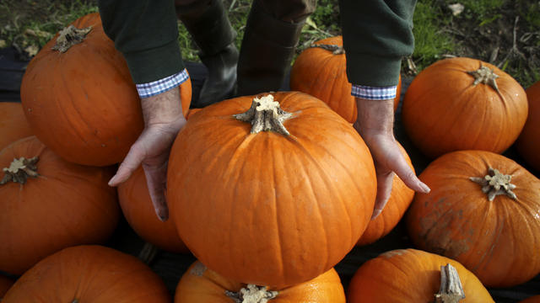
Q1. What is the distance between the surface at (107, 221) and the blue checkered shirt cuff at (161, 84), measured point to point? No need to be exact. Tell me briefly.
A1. Close to 0.36 metres.

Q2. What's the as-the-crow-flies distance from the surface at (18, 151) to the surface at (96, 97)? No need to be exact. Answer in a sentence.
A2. The distance is about 0.28 metres.

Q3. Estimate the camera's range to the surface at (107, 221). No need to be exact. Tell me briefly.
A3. Looks like 0.88 metres.

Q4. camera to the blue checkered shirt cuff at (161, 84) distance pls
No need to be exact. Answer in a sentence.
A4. The depth is 0.71 metres.

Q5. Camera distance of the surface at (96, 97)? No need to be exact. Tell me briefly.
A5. Roughly 0.73 metres from the viewpoint.

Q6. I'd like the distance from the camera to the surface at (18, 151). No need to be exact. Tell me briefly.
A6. 0.87 metres or so.

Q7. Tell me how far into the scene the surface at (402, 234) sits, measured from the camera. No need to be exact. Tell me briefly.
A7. 0.99 metres or so.

